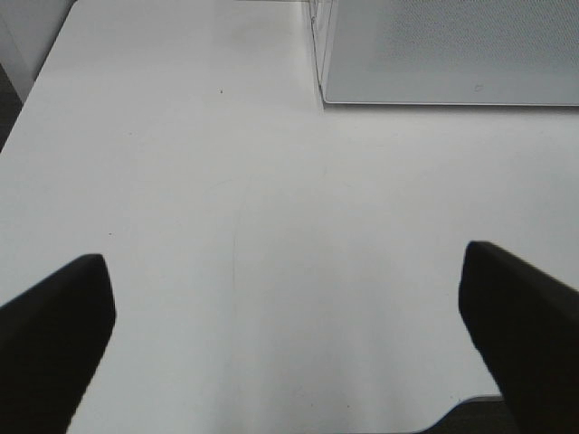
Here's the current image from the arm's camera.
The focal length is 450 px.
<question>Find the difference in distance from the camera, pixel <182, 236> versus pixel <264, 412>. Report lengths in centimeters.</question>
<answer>9.2 cm</answer>
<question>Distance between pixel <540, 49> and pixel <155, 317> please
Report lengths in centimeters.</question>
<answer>47.3 cm</answer>
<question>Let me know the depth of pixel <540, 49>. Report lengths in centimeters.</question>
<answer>48.3 cm</answer>
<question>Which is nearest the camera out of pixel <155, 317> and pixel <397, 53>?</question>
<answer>pixel <155, 317></answer>
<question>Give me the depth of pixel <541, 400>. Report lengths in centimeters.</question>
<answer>9.0 cm</answer>
